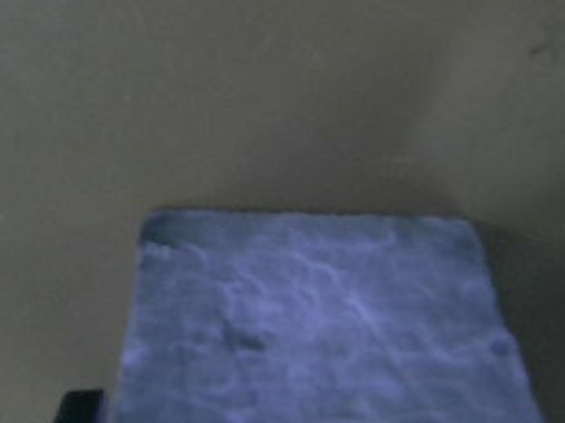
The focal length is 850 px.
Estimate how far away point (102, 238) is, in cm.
16.0
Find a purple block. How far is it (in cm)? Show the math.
Location: (319, 376)
Edges: (118, 380), (529, 380)
Span in the image = 529 − 118 = 411 px
Physical span ≈ 5.7 cm
Distance = focal length × physical span / span in the image = 850 × 5.7 / 411 = 11.8 cm
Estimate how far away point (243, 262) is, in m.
0.14
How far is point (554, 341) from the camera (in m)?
0.17
